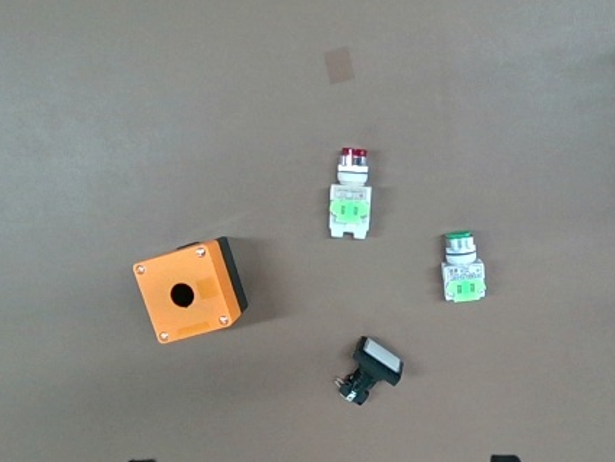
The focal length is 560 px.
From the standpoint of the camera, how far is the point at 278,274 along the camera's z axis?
558 mm

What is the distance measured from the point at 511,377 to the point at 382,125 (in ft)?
0.915

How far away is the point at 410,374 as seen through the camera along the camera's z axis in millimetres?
551

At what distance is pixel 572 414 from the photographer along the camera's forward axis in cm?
53.3

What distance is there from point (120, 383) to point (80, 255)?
137 millimetres

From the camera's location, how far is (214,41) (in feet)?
1.771

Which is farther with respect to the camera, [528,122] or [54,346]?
[54,346]

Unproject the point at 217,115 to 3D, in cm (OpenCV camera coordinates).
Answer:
(-8.4, -10.9, 54.8)

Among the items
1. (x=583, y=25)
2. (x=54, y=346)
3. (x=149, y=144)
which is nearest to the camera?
(x=583, y=25)

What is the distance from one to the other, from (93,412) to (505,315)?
1.436 feet

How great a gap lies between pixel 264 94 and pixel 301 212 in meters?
0.115

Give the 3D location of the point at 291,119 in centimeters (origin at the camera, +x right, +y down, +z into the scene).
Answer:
(-1.4, -10.4, 53.9)

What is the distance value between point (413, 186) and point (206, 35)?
238mm

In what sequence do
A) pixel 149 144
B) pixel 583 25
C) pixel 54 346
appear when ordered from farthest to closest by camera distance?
1. pixel 54 346
2. pixel 149 144
3. pixel 583 25

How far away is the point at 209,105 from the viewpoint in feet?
1.797

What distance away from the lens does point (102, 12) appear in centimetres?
55.1

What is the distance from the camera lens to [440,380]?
1.798 feet

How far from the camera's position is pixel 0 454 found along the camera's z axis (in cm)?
62.2

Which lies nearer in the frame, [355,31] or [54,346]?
[355,31]

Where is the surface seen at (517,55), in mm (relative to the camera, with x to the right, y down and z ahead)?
(192, -160, 504)

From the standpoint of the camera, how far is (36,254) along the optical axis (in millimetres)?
589

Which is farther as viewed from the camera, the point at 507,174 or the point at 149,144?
the point at 149,144

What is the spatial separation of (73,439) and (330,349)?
0.294 meters
